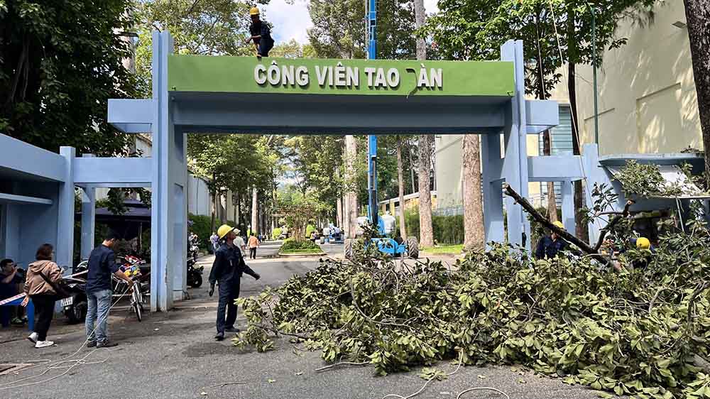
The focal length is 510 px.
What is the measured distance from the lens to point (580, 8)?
13.4 metres

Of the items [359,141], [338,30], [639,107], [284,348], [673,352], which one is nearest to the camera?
[673,352]

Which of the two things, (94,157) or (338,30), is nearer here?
(94,157)

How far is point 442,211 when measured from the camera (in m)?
35.4

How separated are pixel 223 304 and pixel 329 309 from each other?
1550mm

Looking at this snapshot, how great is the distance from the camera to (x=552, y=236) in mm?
10188

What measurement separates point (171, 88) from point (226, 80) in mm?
1059

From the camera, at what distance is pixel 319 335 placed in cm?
681

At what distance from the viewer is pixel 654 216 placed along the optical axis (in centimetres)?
1502

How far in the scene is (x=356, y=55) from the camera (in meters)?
31.6

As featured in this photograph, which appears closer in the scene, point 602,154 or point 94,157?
point 94,157

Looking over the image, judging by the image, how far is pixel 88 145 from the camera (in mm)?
12992

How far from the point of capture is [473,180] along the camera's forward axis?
2012cm

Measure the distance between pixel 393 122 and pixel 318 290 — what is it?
466cm

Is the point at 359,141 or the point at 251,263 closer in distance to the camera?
the point at 251,263

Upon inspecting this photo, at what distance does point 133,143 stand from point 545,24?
1278 cm

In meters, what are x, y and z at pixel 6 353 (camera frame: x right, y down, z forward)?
(-4.81, 2.12, 7.09)

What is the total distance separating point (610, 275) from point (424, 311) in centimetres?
231

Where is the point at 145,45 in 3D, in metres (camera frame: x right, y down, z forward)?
(-8.35, -6.17, 20.55)

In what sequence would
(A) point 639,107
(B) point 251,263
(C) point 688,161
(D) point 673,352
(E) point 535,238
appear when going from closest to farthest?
(D) point 673,352 < (C) point 688,161 < (E) point 535,238 < (A) point 639,107 < (B) point 251,263

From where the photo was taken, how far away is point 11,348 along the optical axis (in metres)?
7.39

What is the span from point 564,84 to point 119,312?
23392mm

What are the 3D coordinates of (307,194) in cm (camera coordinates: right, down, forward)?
(-345, -33, 3706)
